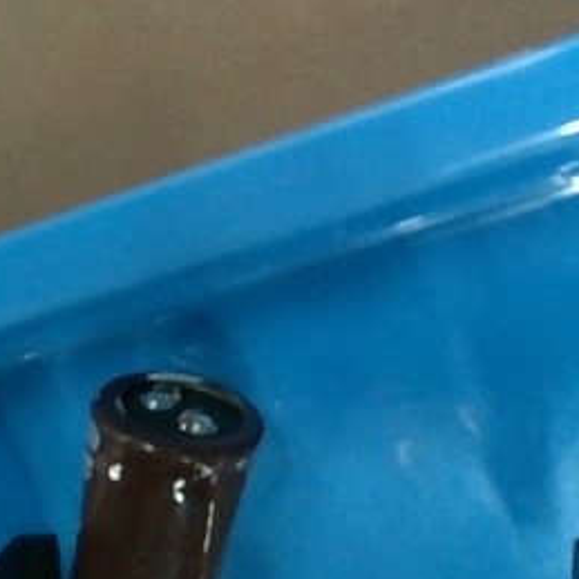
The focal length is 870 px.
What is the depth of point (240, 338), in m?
0.16
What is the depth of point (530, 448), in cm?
16.2
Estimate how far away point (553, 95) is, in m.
0.12
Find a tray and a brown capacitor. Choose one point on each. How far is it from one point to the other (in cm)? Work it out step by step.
Tray: at (481, 291), depth ≈ 15.5 cm
Brown capacitor: at (173, 437), depth ≈ 13.6 cm
Difference in the image plane ≈ 5.6 cm
Depth difference = 15.5 − 13.6 = 1.9 cm
Straight-line distance = √(difference in the image plane² + depth difference²) = √(5.6² + 1.9²) = 5.9 cm
